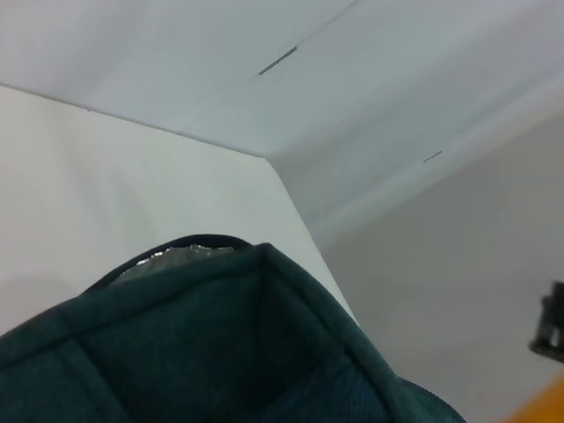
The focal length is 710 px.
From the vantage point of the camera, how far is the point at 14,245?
0.401 m

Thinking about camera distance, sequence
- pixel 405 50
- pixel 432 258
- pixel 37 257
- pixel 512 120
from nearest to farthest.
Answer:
pixel 37 257 → pixel 405 50 → pixel 512 120 → pixel 432 258

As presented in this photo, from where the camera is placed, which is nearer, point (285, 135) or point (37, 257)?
point (37, 257)

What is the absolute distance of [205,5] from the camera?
0.501m

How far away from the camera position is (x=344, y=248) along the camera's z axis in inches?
63.33

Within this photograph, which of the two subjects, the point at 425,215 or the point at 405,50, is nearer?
the point at 405,50

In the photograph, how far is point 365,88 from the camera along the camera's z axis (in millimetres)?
810

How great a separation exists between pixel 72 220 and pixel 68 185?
3.1 centimetres

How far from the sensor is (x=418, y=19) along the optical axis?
0.692 metres

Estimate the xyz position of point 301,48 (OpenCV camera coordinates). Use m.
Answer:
(0.017, -0.146, 0.634)

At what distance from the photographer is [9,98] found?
48.0cm

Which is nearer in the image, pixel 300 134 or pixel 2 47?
pixel 2 47

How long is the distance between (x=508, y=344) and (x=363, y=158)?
66.9 cm

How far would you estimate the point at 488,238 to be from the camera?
1510mm

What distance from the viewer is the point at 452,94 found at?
3.221ft

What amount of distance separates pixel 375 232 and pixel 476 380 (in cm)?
38.3

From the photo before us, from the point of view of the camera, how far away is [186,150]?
69.1cm

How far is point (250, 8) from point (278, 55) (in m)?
0.096

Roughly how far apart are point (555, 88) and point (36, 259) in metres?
1.044

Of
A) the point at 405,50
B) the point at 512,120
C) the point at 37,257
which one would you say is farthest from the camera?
the point at 512,120

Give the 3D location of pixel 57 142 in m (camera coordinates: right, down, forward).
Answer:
(-0.160, -0.049, 0.501)

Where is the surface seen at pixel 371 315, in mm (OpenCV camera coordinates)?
(202, 235, 1605)

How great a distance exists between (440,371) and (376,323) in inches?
6.66
